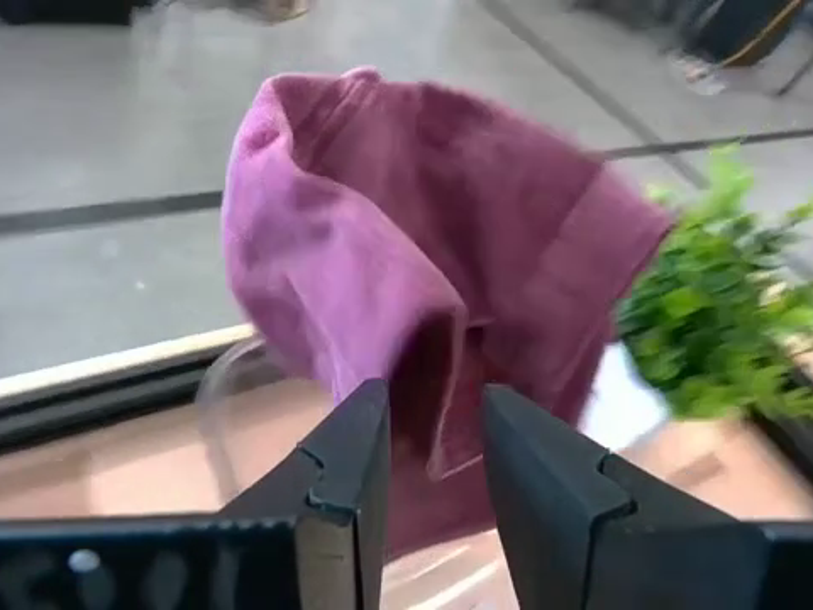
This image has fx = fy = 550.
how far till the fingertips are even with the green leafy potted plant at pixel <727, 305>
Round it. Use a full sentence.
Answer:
In the pointing direction, the distance still to close between the jaws and the green leafy potted plant at pixel <727, 305> is 14 centimetres.
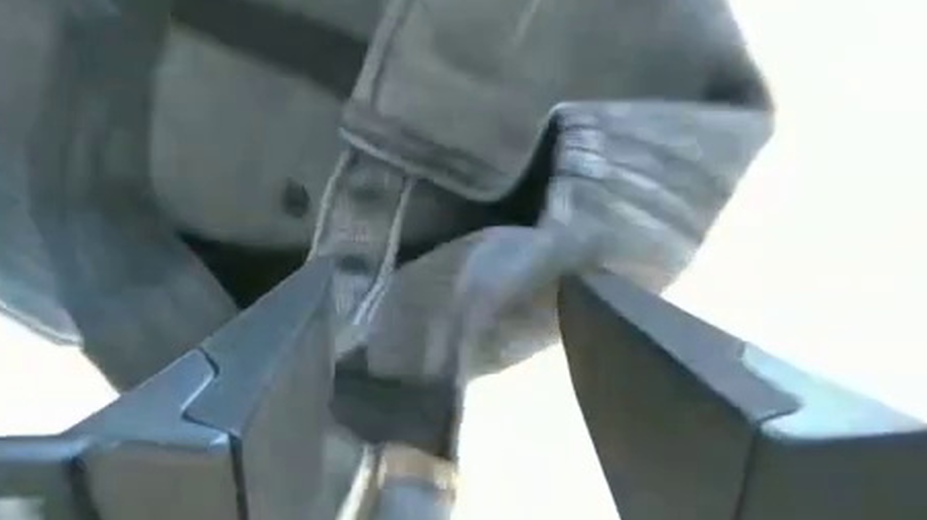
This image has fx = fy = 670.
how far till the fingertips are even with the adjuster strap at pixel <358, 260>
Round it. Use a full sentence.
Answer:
In the pointing direction, the distance still to close between the jaws and the adjuster strap at pixel <358, 260> is 2 centimetres.
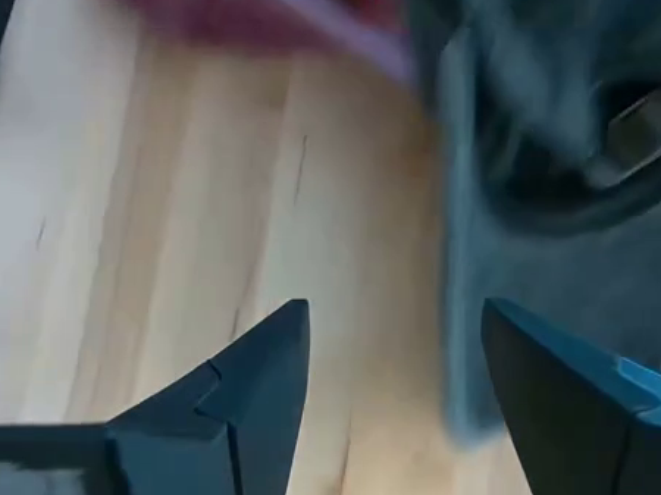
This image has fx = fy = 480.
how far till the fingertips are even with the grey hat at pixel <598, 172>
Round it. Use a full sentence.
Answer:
In the pointing direction, the distance still to close between the jaws and the grey hat at pixel <598, 172> is 8 centimetres.
